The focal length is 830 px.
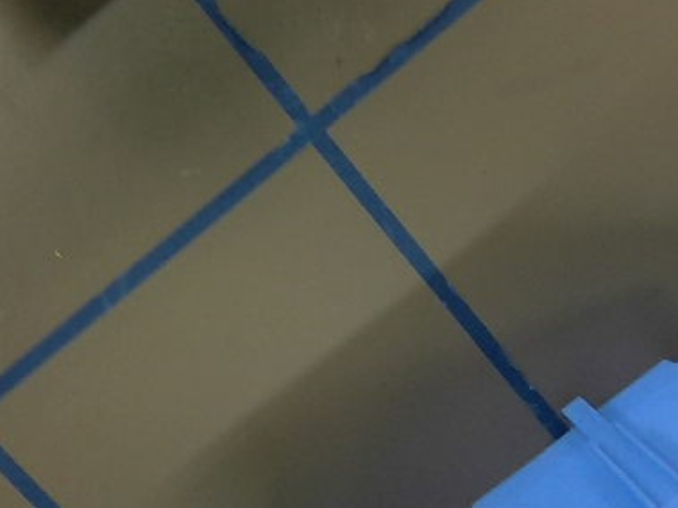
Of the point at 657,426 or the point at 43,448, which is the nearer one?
the point at 657,426

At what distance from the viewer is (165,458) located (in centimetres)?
45.5

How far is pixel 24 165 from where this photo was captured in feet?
1.408

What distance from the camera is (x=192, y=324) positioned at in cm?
44.6

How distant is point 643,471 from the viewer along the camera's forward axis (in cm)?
37.2

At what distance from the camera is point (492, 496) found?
0.449 metres

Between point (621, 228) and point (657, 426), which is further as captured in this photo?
point (621, 228)

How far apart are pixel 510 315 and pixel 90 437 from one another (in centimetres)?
23.8

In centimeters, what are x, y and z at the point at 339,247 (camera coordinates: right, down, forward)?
(0.0, -0.3, 44.4)

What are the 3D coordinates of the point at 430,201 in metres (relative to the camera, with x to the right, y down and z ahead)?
(0.049, -0.028, 0.443)

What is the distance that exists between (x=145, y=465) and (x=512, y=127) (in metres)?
0.270

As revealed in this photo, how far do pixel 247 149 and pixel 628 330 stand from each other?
0.765 ft

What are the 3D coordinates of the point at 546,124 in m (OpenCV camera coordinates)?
(0.112, -0.070, 0.441)

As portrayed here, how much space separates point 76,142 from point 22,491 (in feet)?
0.625

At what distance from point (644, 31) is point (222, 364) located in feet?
0.948

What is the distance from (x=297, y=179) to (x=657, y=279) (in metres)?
0.207

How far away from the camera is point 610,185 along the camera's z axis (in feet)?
1.470

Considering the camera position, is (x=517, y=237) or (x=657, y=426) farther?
(x=517, y=237)

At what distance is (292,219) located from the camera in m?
0.441

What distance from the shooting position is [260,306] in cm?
44.6

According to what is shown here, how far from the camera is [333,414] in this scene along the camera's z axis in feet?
1.498
